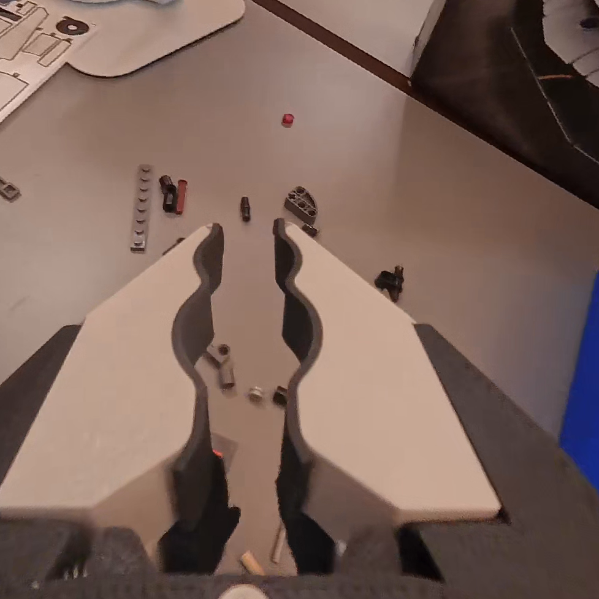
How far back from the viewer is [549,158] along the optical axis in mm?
367

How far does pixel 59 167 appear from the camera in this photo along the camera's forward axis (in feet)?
0.934

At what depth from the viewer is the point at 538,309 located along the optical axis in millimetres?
307

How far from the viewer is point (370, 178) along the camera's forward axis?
0.335 meters

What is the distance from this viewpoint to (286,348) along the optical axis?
0.258 m

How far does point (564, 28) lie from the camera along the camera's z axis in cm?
31.0

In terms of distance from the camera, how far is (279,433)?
0.235m
